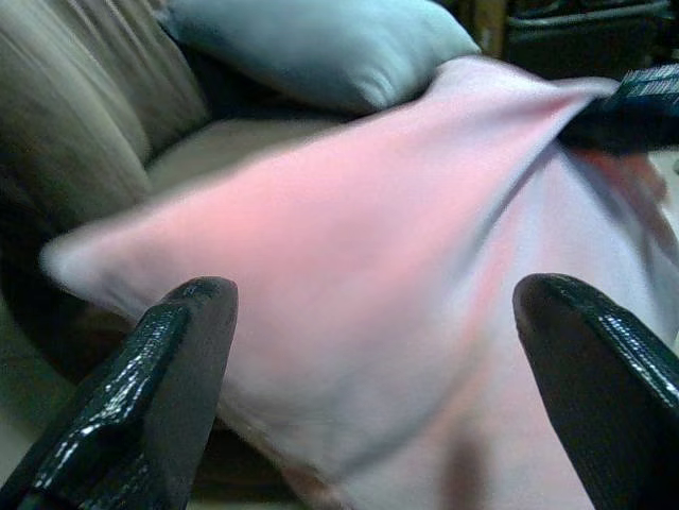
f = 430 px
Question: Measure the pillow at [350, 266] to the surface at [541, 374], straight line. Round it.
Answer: 8 centimetres

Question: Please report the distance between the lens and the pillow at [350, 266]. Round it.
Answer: 16 centimetres

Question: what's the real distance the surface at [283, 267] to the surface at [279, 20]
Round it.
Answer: 53 centimetres

